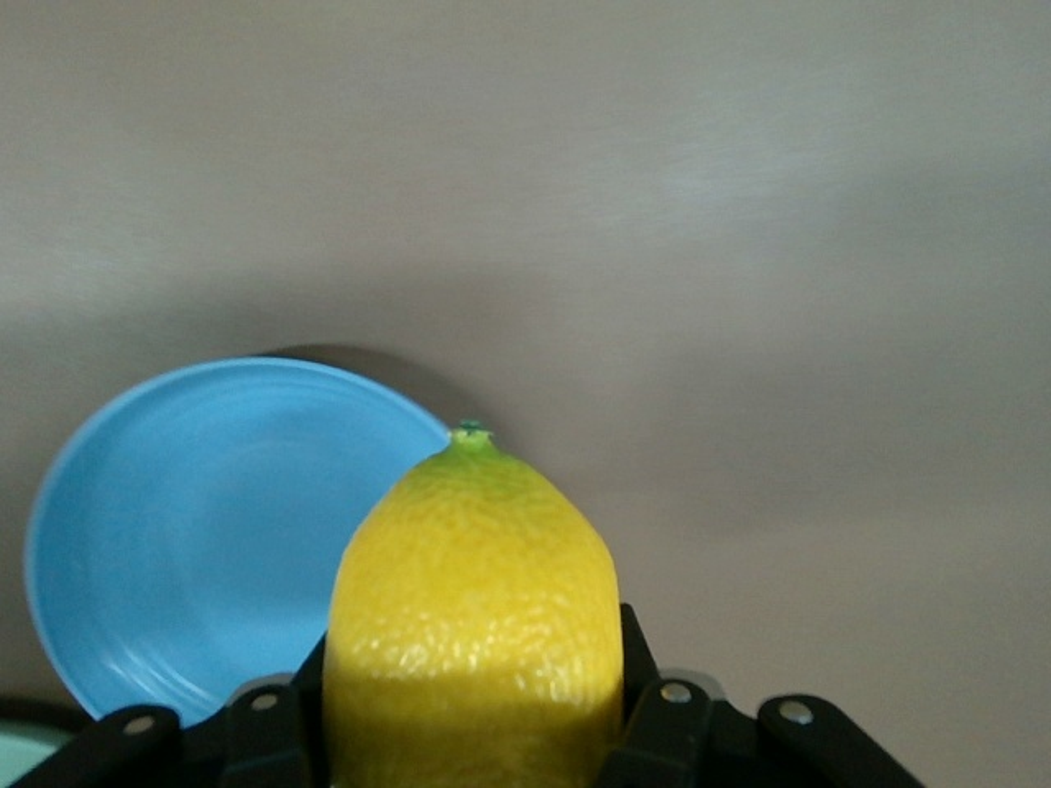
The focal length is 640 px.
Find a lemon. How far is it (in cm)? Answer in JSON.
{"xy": [477, 657], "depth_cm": 10.1}
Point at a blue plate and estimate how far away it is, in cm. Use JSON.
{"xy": [199, 513], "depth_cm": 26.7}
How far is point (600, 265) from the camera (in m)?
0.259
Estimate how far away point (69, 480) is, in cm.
24.6
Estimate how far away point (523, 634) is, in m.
0.103
